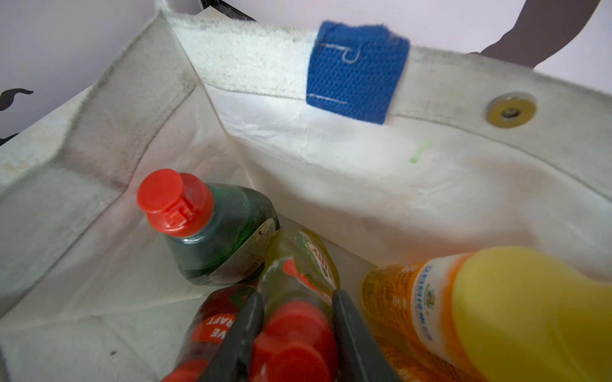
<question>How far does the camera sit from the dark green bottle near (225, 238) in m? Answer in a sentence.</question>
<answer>I'd estimate 0.134m.</answer>
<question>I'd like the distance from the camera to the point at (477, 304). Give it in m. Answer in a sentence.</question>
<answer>That's 0.085m.</answer>
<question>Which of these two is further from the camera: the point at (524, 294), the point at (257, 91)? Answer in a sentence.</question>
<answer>I think the point at (257, 91).</answer>
